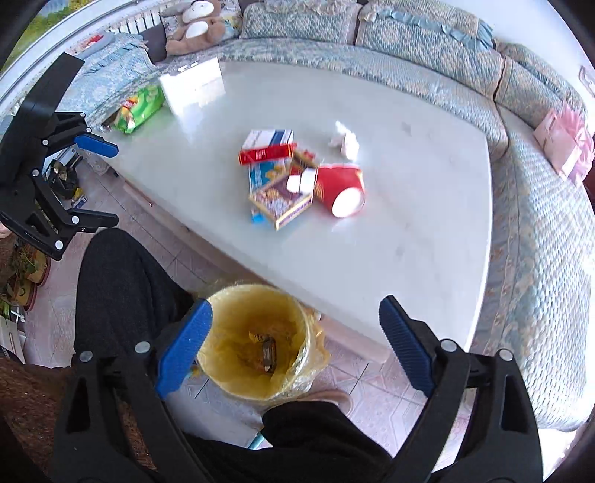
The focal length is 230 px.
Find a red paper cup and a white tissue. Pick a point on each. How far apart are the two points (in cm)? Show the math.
Red paper cup: pixel (339, 188), depth: about 29.2 cm
White tissue: pixel (344, 138), depth: about 36.7 cm
Gap across the image: about 11.2 cm
Depth gap = 36.7 - 29.2 = 7.5 cm
Straight-line distance = sqrt(gap across the image^2 + depth gap^2) = sqrt(11.2^2 + 7.5^2) = 13.5 cm
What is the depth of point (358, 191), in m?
0.297
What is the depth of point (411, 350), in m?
0.075
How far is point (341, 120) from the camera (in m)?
0.457
